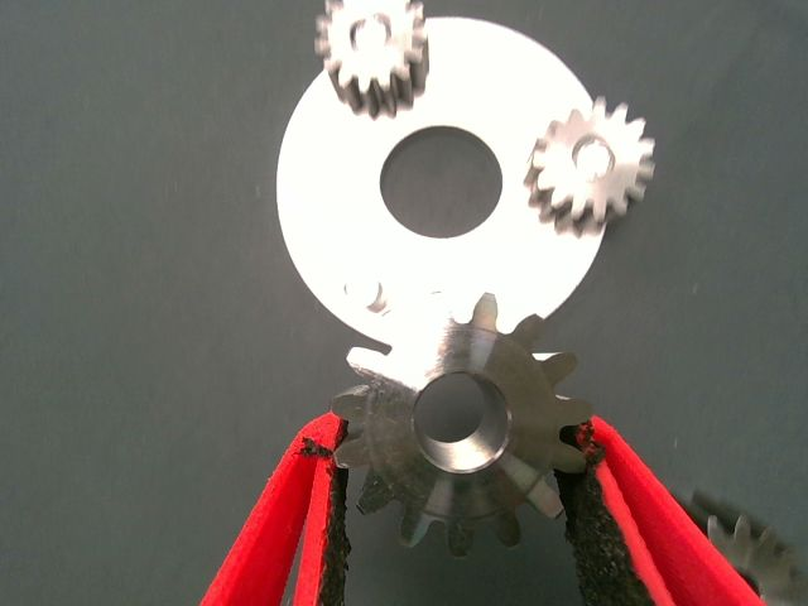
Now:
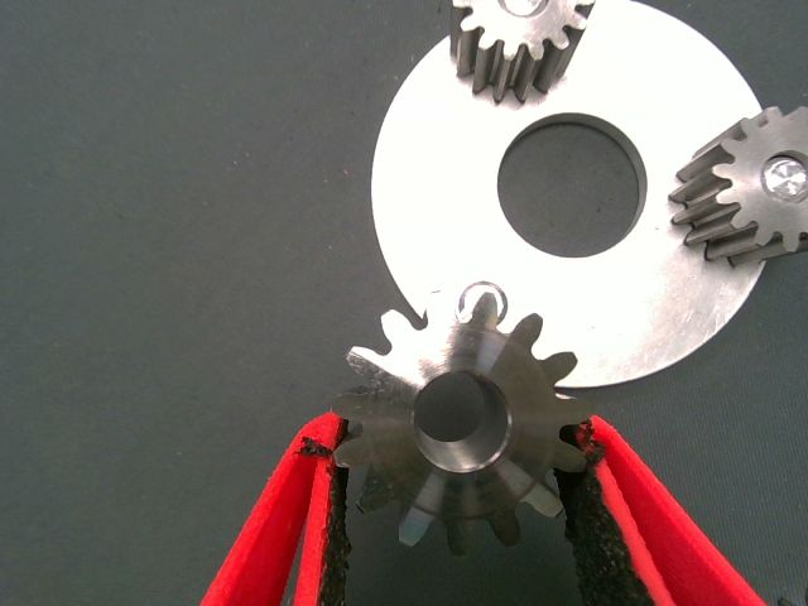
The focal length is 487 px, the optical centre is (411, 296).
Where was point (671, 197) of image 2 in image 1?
[525, 182]
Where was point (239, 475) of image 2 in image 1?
[197, 454]
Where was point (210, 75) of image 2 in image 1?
[136, 122]
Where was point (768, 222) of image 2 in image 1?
[583, 196]
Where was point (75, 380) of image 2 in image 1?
[52, 392]
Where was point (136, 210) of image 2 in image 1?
[88, 243]
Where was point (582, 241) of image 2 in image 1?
[458, 225]
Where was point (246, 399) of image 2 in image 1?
[197, 390]
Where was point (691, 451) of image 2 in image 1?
[566, 390]
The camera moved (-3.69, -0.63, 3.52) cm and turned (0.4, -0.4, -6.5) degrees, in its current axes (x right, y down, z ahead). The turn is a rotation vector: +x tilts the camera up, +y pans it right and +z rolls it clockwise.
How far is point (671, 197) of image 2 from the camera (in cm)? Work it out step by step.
Match in image 1: (525, 182)
Lens distortion: small
Without the rotation = (525, 182) rotated by (-0.4, 0.4, 6.5) degrees = (540, 199)
Parallax in x = 540 - 671 = -131 px
Pixels from centre = 540 - 411 = 129 px
Depth = (focal length · move right - pixels from centre · move ahead) / parallax = (487 · (-3.69) - 129 · 3.52) / (-131) = (-1797.03 - 454.08) / (-131) = -2251.11 / (-131) = 17.2 cm
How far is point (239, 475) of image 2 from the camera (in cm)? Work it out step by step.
Match in image 1: (197, 454)
Lens distortion: small
Without the rotation = (197, 454) rotated by (-0.4, 0.4, 6.5) degrees = (184, 432)
Parallax in x = 184 - 239 = -55 px
Pixels from centre = 184 - 411 = -227 px
Depth = (focal length · move right - pixels from centre · move ahead) / parallax = (487 · (-3.69) - (-227) · 3.52) / (-55) = (-1797.03 - (-799.04)) / (-55) = -997.99 / (-55) = 18.1 cm
